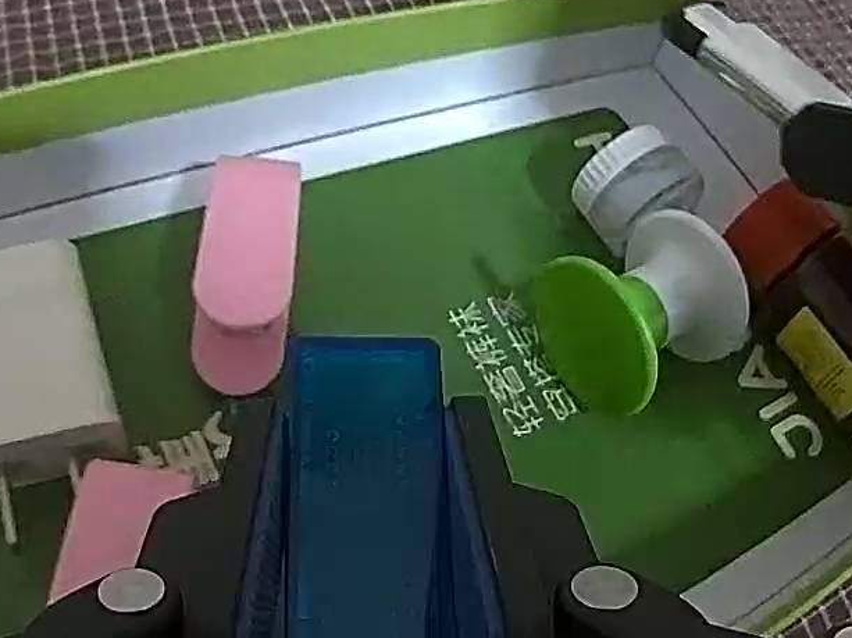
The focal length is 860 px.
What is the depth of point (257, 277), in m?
0.151
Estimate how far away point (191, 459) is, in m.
0.150
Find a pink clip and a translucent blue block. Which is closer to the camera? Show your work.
Pink clip: pixel (245, 259), depth ≈ 15.3 cm
Translucent blue block: pixel (369, 585), depth ≈ 10.1 cm
Depths: 10.1 < 15.3
Closer: translucent blue block
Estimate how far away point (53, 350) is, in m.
0.140
